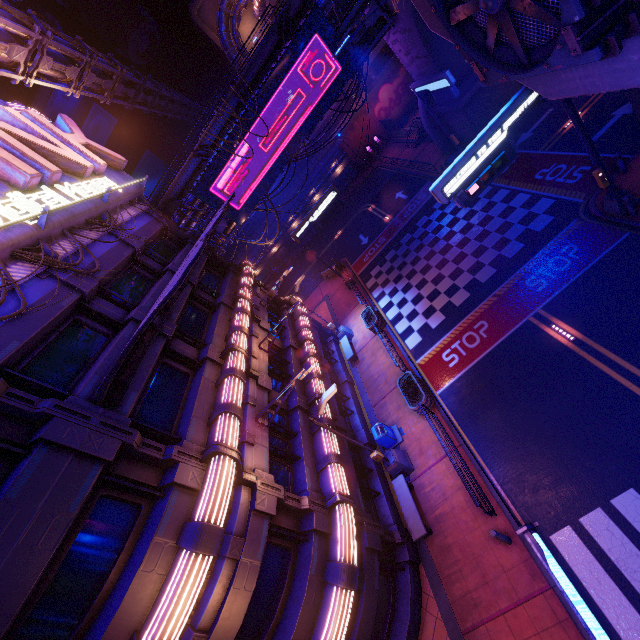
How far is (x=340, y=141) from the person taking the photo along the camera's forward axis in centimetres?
4106

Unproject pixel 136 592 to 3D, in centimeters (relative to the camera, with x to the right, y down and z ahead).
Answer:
(-395, 587, 689)

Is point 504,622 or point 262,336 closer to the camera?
point 504,622

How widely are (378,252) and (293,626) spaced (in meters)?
26.0

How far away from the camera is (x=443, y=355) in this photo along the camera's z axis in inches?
674

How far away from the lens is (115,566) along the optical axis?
717cm

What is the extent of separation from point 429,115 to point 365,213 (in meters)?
12.0

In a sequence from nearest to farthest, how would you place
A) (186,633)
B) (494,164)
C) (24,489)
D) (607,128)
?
1. (24,489)
2. (186,633)
3. (494,164)
4. (607,128)

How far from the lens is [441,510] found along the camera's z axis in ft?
41.8

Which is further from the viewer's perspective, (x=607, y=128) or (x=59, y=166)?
(x=607, y=128)

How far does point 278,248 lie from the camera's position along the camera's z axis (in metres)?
51.0

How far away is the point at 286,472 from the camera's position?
12203 mm

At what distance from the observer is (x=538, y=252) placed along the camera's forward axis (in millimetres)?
16016

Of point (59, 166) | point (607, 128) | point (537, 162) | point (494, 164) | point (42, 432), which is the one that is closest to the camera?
point (42, 432)

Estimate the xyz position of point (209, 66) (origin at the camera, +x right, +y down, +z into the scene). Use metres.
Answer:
(-19.93, -45.72, 57.72)

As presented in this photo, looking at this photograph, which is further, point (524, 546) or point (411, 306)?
point (411, 306)

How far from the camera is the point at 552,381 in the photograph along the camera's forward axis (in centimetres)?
1235

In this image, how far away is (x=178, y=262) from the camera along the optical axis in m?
17.1

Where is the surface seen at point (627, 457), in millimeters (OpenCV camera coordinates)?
(9264, 4142, 9641)

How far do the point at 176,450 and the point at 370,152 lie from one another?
4670cm

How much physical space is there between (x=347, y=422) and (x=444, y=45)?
85.0 feet

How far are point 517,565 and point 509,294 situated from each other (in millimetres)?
11259

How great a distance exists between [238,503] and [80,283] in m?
8.53
